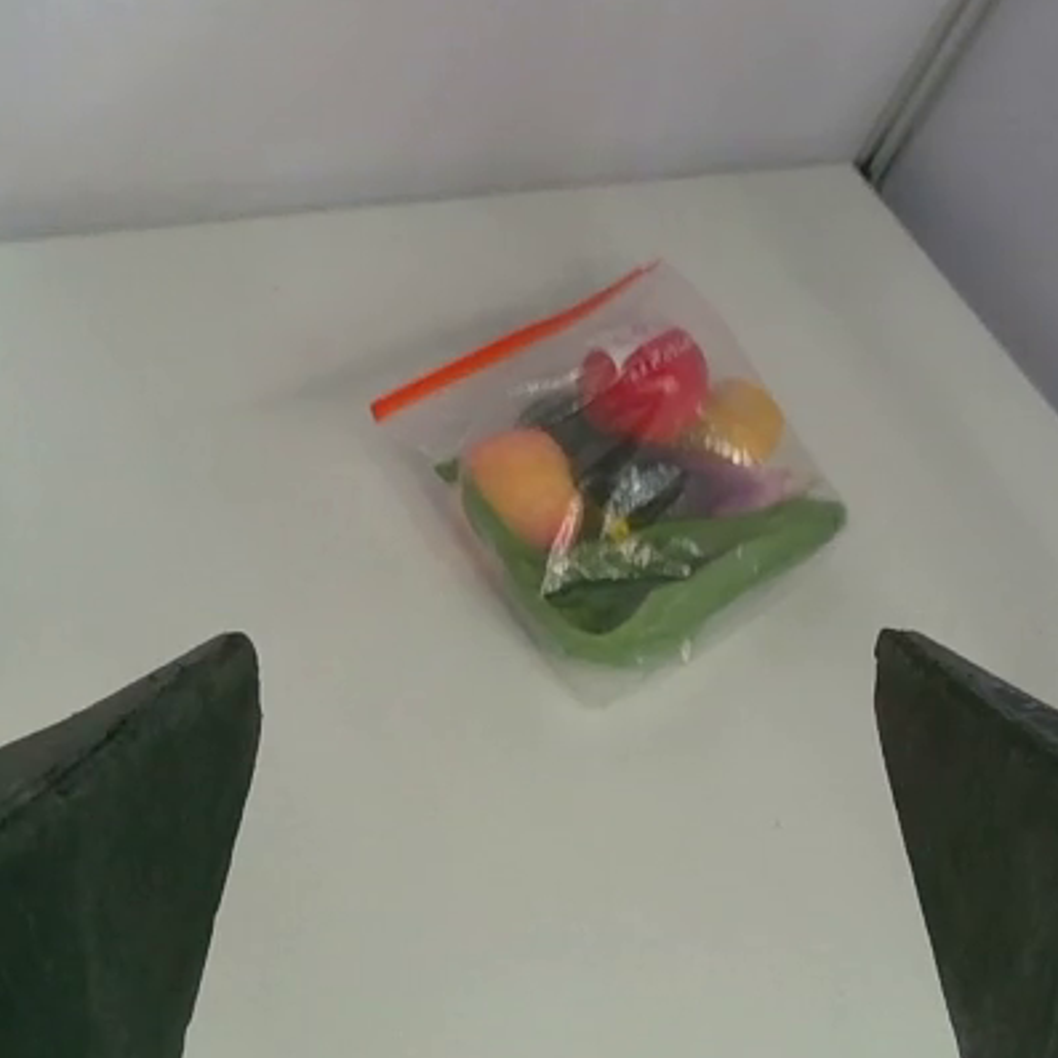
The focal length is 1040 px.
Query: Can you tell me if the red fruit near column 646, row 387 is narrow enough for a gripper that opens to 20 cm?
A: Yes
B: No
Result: A
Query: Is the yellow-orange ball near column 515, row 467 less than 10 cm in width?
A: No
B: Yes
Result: B
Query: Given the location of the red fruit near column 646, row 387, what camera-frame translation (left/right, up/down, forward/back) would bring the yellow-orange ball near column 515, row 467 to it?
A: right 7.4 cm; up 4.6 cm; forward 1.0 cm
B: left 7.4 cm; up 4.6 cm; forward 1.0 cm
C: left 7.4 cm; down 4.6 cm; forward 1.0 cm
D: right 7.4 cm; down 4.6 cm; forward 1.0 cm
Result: A
